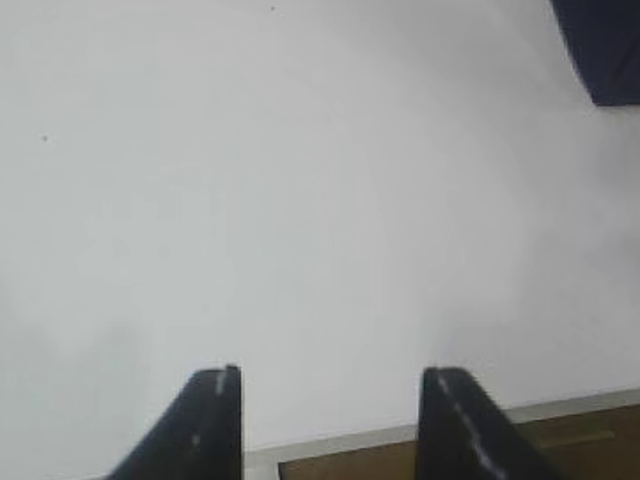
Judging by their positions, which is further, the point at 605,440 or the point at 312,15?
the point at 605,440

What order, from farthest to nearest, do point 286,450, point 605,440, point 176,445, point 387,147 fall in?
point 605,440 > point 387,147 > point 286,450 > point 176,445

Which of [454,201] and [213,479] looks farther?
[454,201]

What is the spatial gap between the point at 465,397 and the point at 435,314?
0.266 metres

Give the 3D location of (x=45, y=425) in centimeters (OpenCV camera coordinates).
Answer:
(-11.1, 7.5, 35.8)

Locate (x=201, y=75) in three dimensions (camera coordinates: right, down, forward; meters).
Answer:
(-0.064, -0.088, 0.463)

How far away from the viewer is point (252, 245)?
1.309 feet

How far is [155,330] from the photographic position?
37.9cm

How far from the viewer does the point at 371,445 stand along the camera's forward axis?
356 mm

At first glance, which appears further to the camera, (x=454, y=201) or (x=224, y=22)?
(x=224, y=22)

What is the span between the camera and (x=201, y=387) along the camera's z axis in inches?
4.32

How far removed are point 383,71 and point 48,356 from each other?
0.217 m

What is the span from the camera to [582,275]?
376 mm

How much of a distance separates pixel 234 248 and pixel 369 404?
0.097 m

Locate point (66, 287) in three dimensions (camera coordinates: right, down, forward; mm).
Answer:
(-114, 21, 394)

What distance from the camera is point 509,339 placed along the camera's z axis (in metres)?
0.362

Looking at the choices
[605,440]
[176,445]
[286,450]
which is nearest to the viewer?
[176,445]

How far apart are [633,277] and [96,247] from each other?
240 mm

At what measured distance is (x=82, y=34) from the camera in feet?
1.603

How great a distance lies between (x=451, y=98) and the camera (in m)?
0.438

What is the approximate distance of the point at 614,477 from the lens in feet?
3.626

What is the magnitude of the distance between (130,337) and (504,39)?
0.245 metres

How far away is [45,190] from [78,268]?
0.052 metres
